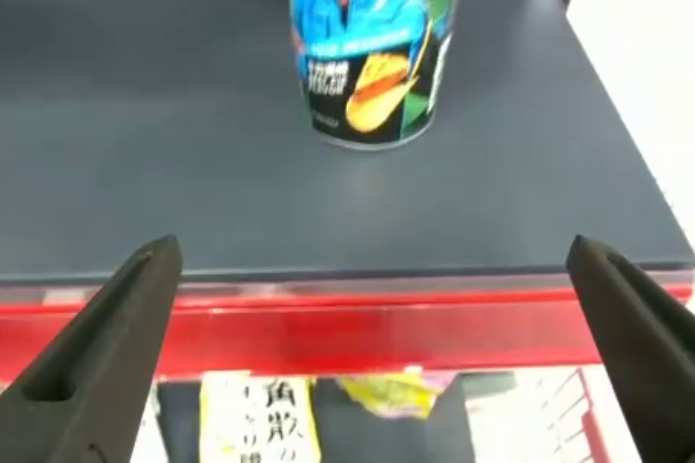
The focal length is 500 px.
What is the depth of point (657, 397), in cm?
8.8
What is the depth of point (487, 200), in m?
0.231
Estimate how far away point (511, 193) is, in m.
0.233
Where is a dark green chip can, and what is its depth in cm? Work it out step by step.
Location: (375, 63)
Endpoints: (299, 72), (441, 72)
Size in pixels = 441 - 299 = 142 px
Physical size ~ 6.4 cm
Distance = focal length * physical size / size in pixels = 500 * 6.4 / 142 = 22.5 cm
